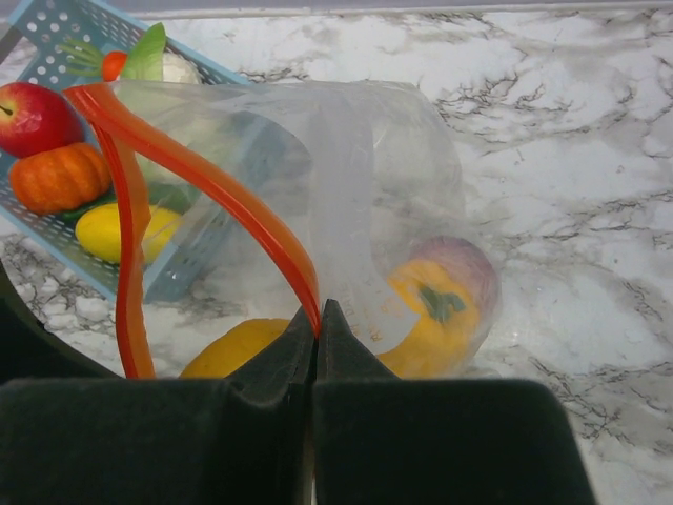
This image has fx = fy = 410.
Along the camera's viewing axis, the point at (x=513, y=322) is 35.7 cm out.
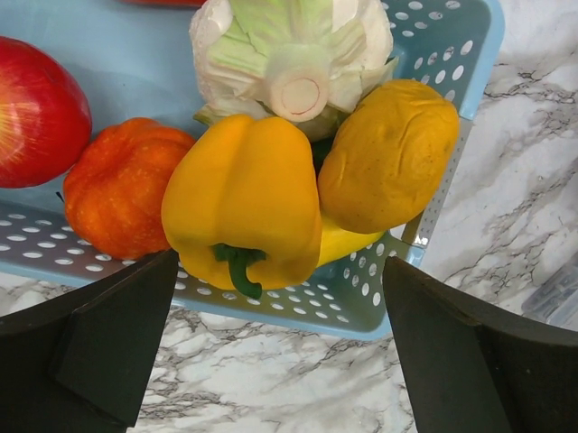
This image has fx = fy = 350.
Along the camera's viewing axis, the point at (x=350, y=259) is 27.3 cm out.
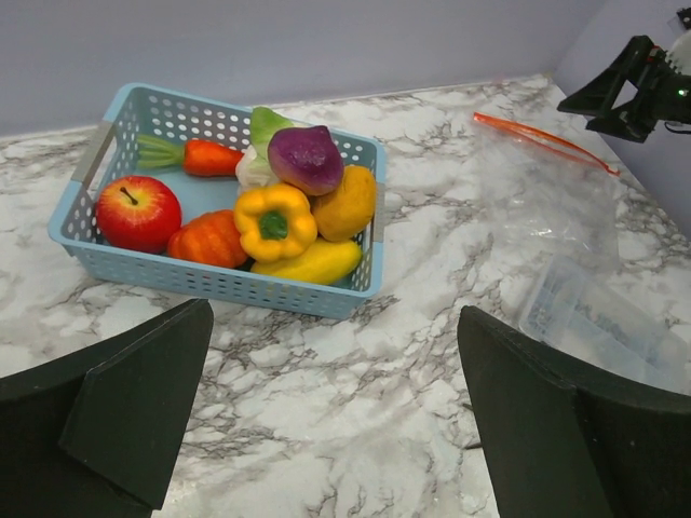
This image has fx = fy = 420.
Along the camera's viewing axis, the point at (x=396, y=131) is 65.1 cm out.
